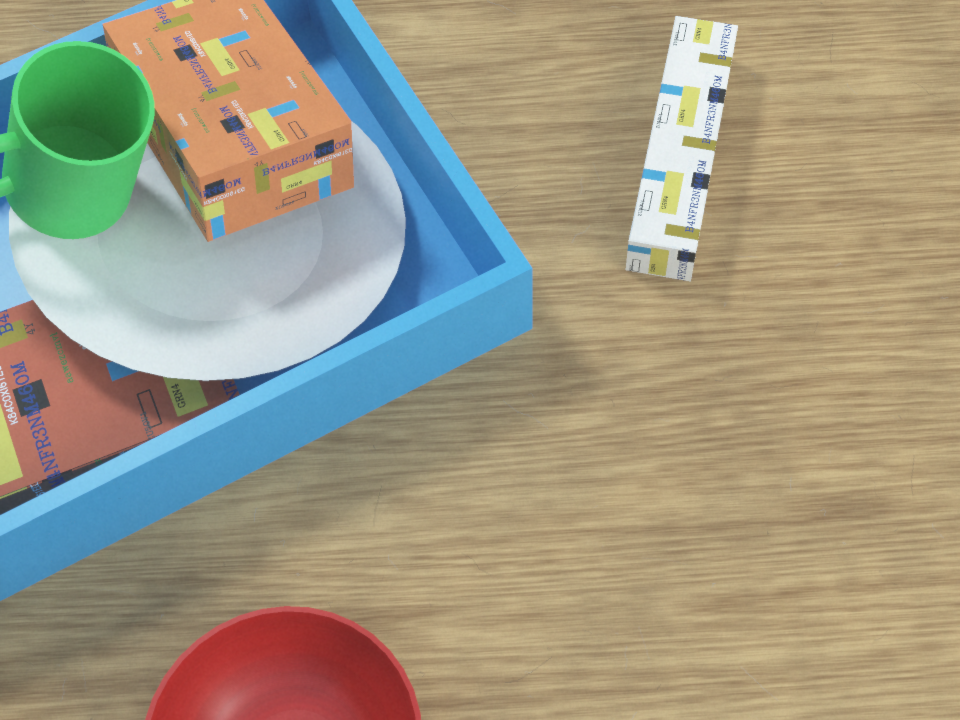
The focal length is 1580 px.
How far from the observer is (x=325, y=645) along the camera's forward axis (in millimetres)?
875

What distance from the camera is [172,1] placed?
3.366 feet

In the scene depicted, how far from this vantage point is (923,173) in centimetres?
103.8

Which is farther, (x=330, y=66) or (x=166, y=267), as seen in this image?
(x=330, y=66)

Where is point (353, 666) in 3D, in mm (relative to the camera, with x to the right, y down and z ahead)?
(-70, 169, 873)

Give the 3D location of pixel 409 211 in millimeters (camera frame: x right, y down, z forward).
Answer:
(-46, -97, 1032)

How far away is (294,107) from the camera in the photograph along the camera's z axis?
3.124ft

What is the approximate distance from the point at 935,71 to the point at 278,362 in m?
0.492

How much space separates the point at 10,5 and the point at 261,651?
527 millimetres

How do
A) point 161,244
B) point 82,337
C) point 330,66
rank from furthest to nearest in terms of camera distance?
point 330,66 → point 161,244 → point 82,337

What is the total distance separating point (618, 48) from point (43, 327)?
0.430m

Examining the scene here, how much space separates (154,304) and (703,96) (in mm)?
375

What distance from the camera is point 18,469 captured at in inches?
36.60

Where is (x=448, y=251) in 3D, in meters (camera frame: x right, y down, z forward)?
(-0.020, -0.070, 1.018)

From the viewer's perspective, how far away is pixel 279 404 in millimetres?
902

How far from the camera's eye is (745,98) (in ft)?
3.508

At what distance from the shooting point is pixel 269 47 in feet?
3.230

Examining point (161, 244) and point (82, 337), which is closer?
point (82, 337)

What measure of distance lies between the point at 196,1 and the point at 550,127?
0.246m

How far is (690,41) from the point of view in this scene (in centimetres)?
104.6

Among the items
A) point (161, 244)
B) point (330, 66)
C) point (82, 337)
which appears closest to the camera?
point (82, 337)

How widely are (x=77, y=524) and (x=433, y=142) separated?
311mm
